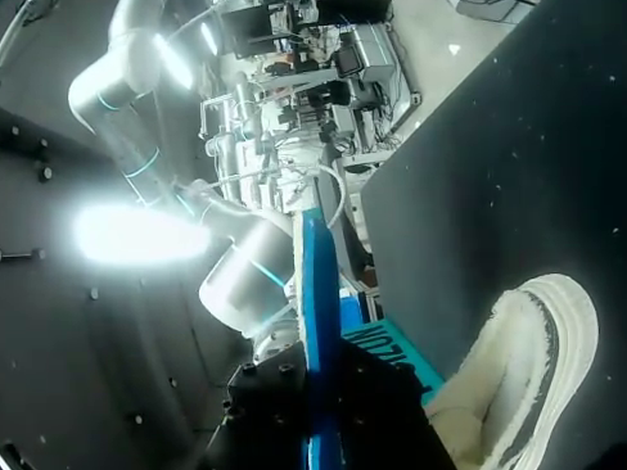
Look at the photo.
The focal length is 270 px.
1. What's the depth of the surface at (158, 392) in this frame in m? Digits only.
2.04
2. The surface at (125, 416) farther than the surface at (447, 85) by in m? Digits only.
0.34
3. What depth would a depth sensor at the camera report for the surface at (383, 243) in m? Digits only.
0.62
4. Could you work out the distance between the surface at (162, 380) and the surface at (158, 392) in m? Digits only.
0.15
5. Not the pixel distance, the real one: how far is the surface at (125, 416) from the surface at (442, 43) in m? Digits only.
3.46
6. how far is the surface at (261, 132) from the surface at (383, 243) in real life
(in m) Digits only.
1.38
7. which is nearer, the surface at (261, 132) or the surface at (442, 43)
surface at (442, 43)
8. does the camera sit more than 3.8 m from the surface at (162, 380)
no
